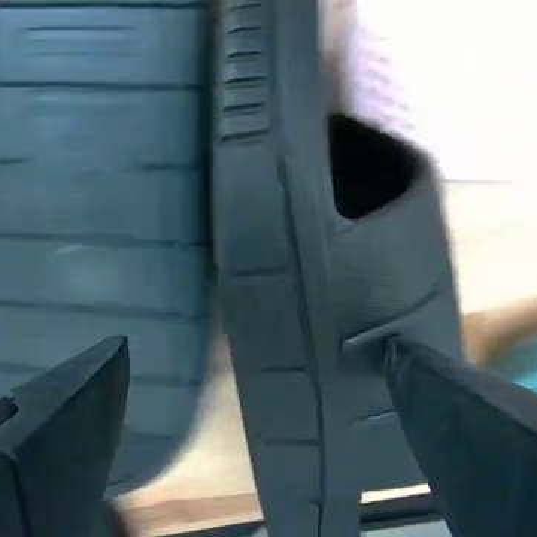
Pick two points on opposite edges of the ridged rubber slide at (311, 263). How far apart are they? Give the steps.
Actual size ~ 5.1 cm
Edges: (219, 277), (446, 245)
Apparent size = sqrt((446 - 219)**2 + (277 - 245)**2) = 229 px
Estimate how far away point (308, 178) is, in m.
0.095
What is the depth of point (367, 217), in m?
0.101
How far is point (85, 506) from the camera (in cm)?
8.1
